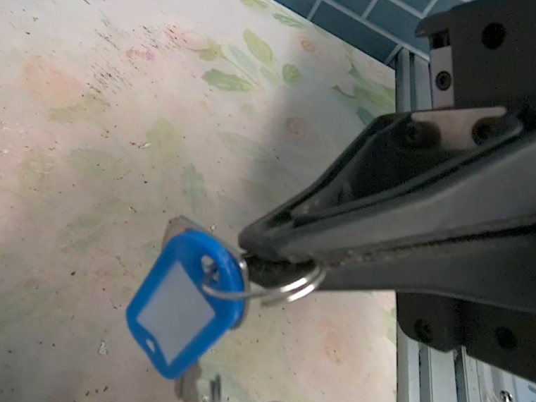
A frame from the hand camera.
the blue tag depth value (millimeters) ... 105
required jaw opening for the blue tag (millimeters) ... 21
